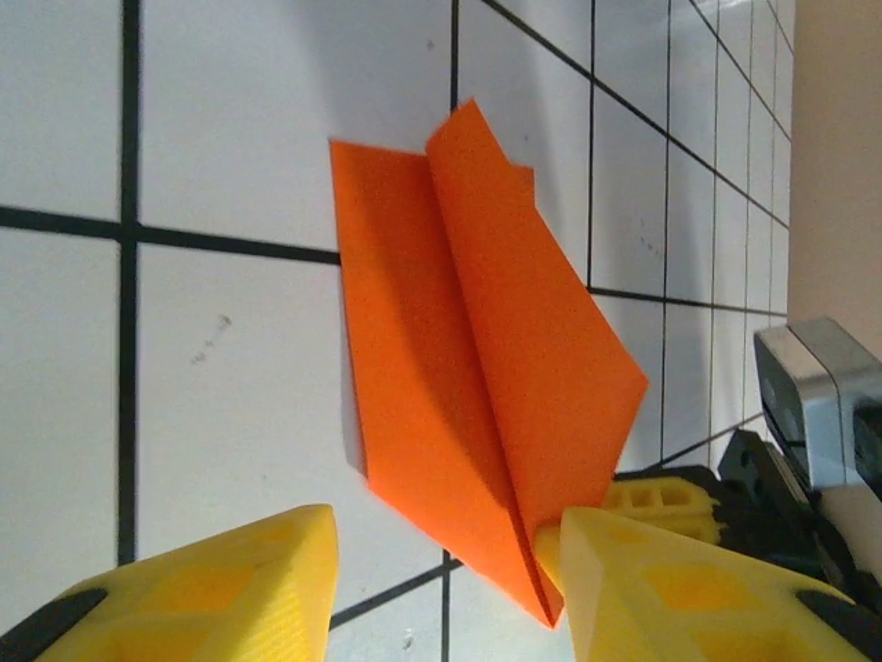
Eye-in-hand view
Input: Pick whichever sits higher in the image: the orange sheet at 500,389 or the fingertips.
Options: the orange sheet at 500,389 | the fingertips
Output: the orange sheet at 500,389
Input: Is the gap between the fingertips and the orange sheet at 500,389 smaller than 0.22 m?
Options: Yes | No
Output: Yes
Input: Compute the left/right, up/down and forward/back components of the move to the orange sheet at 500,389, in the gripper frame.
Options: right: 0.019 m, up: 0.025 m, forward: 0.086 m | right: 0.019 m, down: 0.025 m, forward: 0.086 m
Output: right: 0.019 m, down: 0.025 m, forward: 0.086 m
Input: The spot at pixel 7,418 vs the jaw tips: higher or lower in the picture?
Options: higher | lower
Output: higher
